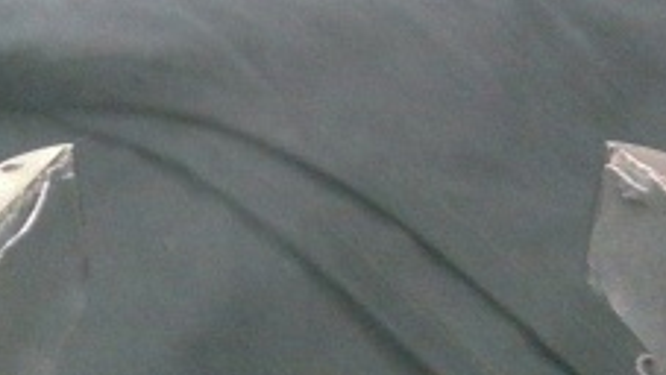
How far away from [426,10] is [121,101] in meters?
0.116

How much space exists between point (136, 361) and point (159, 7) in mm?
124

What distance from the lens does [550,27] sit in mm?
238

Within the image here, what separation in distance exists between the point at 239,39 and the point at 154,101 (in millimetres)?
39

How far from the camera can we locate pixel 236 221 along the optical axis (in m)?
0.174

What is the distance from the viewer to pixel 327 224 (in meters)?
0.178

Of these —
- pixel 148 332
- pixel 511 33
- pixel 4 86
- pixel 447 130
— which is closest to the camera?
pixel 148 332

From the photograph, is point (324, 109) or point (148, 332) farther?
point (324, 109)

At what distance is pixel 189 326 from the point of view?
15.6 cm

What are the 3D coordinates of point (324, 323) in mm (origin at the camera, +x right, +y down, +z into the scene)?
(-3, 34, 162)

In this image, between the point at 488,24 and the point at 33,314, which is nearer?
the point at 33,314

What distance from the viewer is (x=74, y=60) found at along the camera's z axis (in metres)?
0.184

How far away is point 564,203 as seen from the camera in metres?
0.194

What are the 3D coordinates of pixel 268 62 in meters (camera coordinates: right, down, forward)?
(-0.022, -0.042, 0.209)

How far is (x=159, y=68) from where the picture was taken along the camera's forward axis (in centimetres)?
19.9

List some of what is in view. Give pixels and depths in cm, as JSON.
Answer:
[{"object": "cloth", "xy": [353, 80], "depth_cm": 20.9}]

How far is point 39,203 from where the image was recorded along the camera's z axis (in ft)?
0.281
